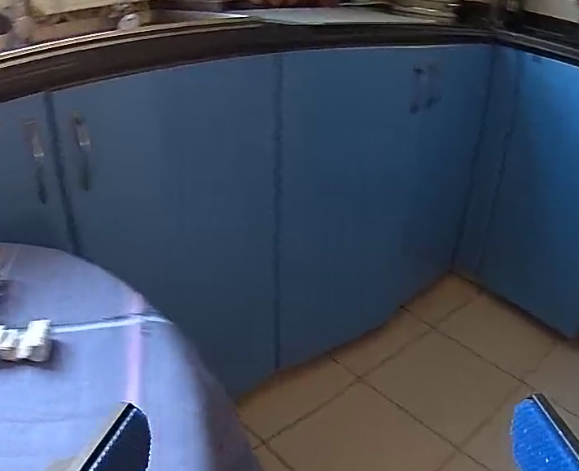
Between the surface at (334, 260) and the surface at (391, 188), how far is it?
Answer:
about 8.2 in
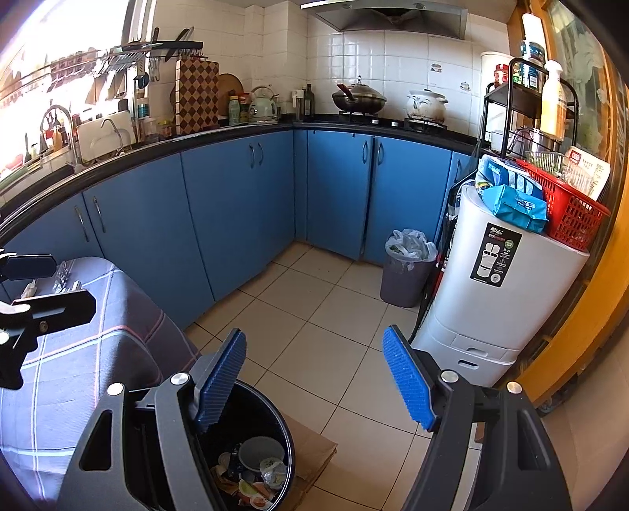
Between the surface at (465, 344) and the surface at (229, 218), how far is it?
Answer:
about 39.5 in
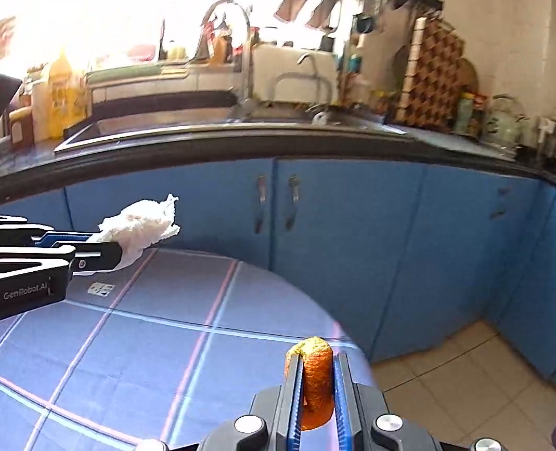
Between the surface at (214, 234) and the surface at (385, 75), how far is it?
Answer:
about 38.4 in
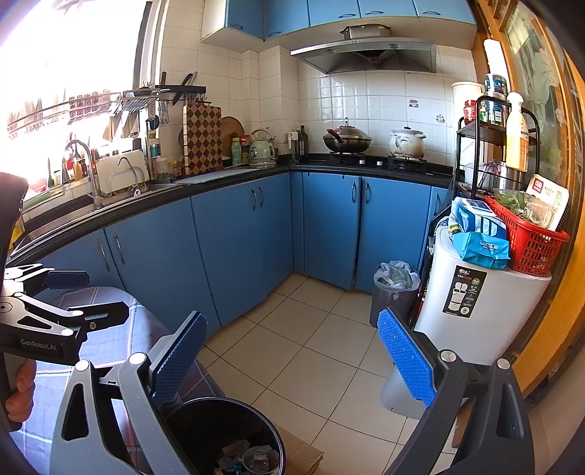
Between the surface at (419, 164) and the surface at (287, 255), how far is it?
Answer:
about 41.8 in
